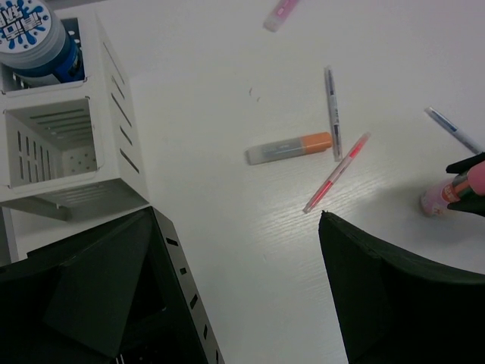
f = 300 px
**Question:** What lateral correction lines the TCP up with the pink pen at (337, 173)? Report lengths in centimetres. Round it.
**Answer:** Right: 14 cm.

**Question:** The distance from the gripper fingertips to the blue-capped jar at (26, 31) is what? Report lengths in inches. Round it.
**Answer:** About 10 in.

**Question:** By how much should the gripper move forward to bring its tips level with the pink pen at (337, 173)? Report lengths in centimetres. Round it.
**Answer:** About 19 cm.

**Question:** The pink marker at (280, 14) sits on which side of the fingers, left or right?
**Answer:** Right.

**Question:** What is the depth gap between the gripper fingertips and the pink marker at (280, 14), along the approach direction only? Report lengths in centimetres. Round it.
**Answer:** About 43 cm.

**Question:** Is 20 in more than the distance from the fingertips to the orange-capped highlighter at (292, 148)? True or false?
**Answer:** True.

